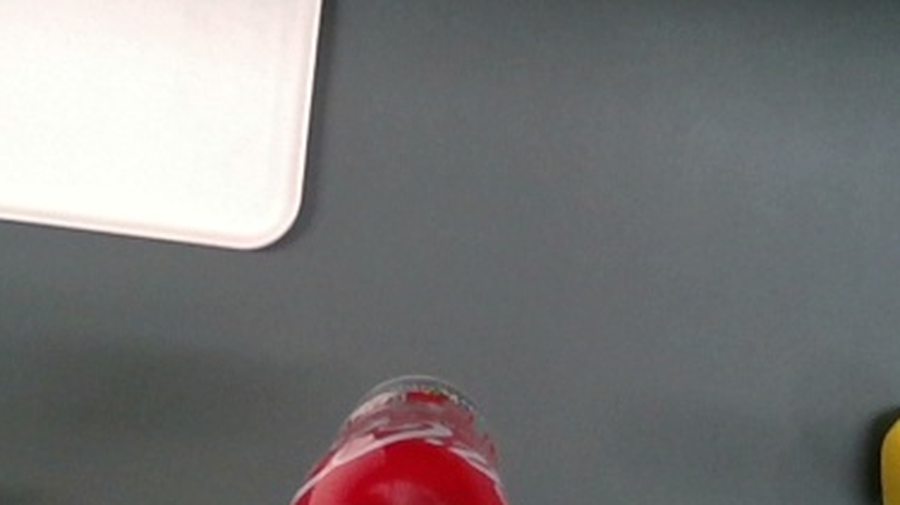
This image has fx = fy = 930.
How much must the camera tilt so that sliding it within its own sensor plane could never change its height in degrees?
8
